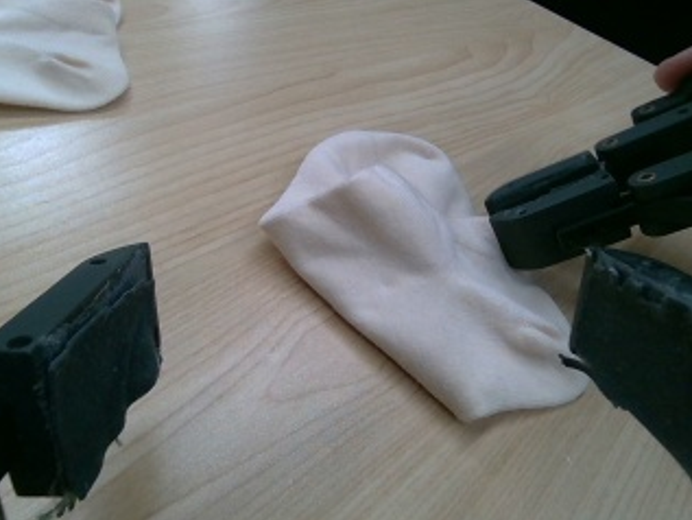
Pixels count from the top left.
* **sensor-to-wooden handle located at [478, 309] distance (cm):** not in frame
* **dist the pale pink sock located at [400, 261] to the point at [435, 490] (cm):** 6.4
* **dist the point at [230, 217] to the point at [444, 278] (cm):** 7.5
